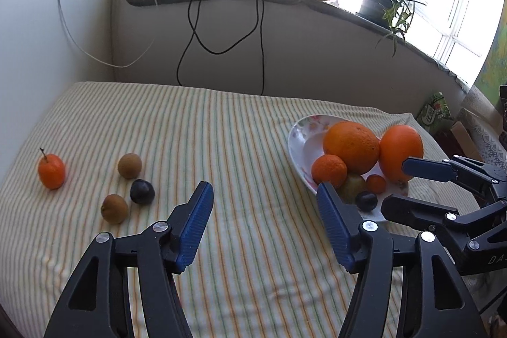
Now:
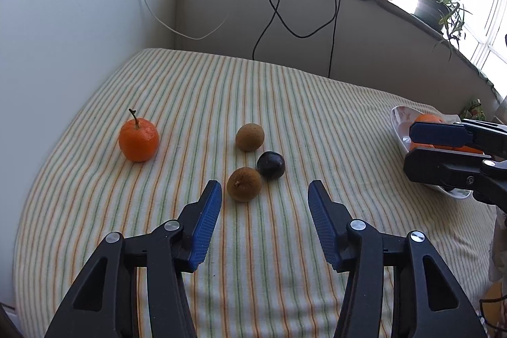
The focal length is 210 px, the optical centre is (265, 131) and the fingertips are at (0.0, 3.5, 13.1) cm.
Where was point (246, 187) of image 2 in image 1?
[110, 212]
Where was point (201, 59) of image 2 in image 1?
[116, 89]
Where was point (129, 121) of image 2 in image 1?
[42, 157]
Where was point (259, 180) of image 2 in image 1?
[125, 205]
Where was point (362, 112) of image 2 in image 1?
[268, 127]
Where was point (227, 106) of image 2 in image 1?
[123, 136]
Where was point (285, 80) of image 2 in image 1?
[186, 102]
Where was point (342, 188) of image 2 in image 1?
[214, 214]
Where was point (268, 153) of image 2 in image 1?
[137, 181]
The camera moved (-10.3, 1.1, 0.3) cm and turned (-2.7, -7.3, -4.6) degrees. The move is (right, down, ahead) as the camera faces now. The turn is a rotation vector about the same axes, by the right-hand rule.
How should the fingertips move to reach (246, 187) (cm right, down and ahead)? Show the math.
Match in image 1: (110, 212)
Lens distortion: too large to triangulate
Estimated depth: about 14.7 cm
Right of the camera = (x - centre x) * depth / focal length = (246 - 265) * 14.7 / 210 = -1.3 cm
Down from the camera = (y - centre y) * depth / focal length = (187 - 131) * 14.7 / 210 = 3.9 cm
From the fingertips = (right, down, depth) - fingertips = (-1.3, 3.9, 14.7) - (0.0, 3.5, 13.1) = (-1.3, 0.4, 1.6) cm
Between the fingers? maybe
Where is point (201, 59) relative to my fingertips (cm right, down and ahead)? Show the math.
Match in image 1: (116, 89)
Lens distortion: too large to triangulate
Estimated depth: about 30.2 cm
Right of the camera: about -9.9 cm
Down from the camera: about -11.2 cm
From the fingertips = (right, down, depth) - fingertips = (-9.9, -11.2, 30.2) - (0.0, 3.5, 13.1) = (-9.9, -14.7, 17.1) cm
Between the fingers? no
